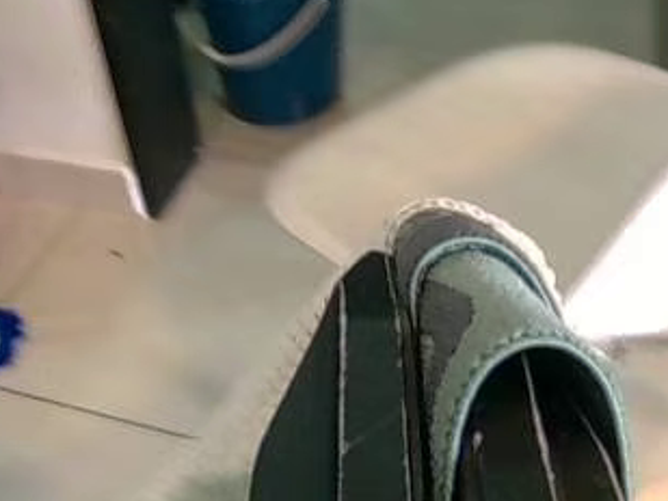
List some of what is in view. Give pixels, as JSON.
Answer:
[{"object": "grey cloth", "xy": [489, 292]}]

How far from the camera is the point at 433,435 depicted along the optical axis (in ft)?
0.237

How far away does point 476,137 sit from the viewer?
0.859m

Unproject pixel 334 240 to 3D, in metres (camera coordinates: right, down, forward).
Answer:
(0.000, -0.009, 0.746)

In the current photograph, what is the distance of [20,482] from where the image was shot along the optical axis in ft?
3.268

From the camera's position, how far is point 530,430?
0.071m

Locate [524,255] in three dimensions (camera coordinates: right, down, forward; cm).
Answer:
(2.0, 0.0, 9.4)

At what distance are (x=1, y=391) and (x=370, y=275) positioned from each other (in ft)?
3.545

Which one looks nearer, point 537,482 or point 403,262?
point 537,482

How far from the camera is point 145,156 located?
4.039ft

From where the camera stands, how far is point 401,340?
0.266ft

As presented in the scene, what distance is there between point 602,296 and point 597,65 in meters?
0.411

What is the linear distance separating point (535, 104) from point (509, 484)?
0.846 m

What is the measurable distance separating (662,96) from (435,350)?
82.5 centimetres

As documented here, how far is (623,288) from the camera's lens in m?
0.547

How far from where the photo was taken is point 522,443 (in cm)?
7.0

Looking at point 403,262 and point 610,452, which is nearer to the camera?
point 610,452
